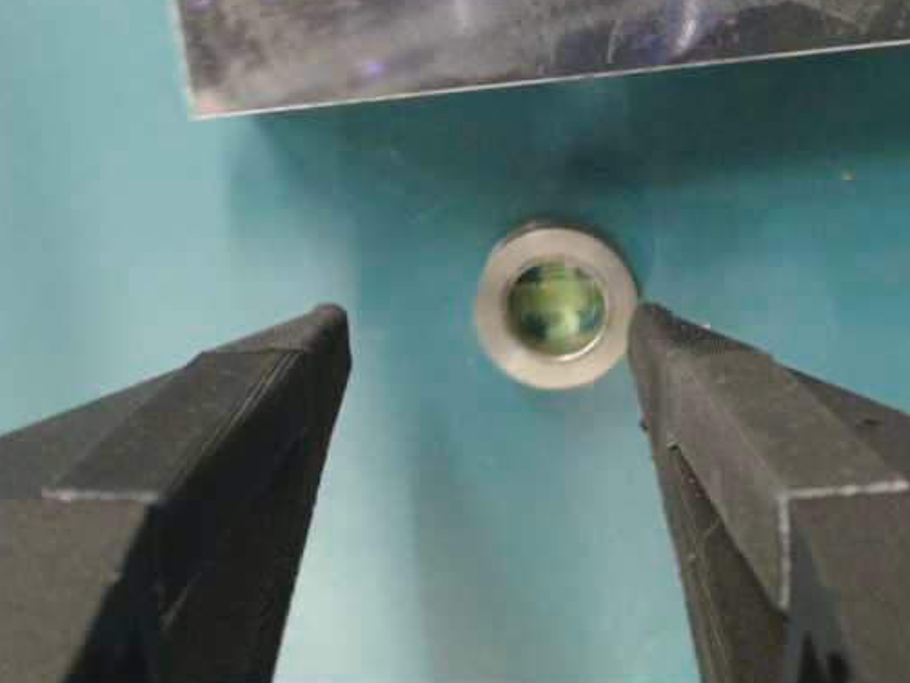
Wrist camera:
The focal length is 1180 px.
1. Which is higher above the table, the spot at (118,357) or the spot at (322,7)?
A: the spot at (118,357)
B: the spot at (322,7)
B
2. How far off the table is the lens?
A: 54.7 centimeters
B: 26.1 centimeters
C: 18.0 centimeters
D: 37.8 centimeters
C
